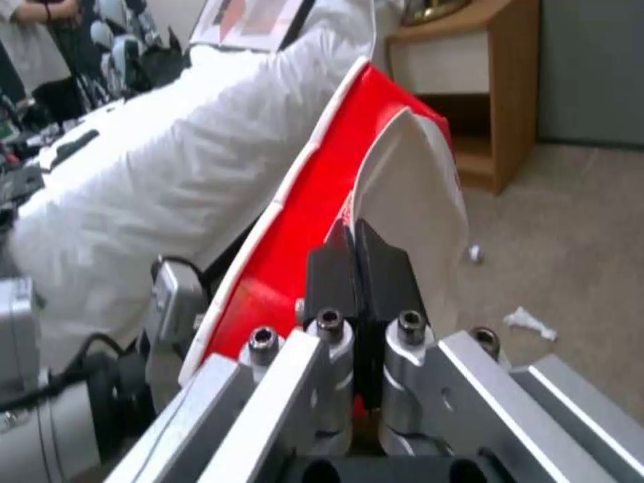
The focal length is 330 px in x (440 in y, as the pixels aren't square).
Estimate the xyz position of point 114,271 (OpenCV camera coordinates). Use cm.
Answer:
(-45.9, 5.2, 71.8)

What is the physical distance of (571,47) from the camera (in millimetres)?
1021

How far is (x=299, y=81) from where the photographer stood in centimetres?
89.9

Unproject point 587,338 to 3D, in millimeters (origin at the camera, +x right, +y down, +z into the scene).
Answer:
(566, 158, 696)

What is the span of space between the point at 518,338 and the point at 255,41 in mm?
910

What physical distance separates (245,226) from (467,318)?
2.041 feet

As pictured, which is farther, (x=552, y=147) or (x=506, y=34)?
(x=552, y=147)

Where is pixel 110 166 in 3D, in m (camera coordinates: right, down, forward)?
(-0.470, -0.123, 0.720)

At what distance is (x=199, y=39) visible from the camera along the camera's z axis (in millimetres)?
1268

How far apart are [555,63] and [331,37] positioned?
751mm

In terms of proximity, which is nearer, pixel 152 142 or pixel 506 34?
pixel 152 142

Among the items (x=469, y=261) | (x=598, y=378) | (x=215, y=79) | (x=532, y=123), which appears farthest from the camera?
(x=532, y=123)

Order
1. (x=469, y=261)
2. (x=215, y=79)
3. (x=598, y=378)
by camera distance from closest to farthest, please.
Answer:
(x=598, y=378) → (x=215, y=79) → (x=469, y=261)

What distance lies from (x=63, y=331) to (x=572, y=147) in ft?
5.013

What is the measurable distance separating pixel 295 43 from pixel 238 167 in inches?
12.00

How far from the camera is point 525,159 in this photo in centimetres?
117.8

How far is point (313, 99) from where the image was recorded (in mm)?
926

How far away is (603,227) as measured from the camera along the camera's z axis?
0.870m

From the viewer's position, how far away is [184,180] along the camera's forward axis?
0.776 m

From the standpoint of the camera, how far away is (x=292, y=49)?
0.894m

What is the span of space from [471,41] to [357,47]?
1.056 feet

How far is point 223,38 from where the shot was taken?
1.116 m

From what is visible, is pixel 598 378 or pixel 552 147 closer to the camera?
pixel 598 378
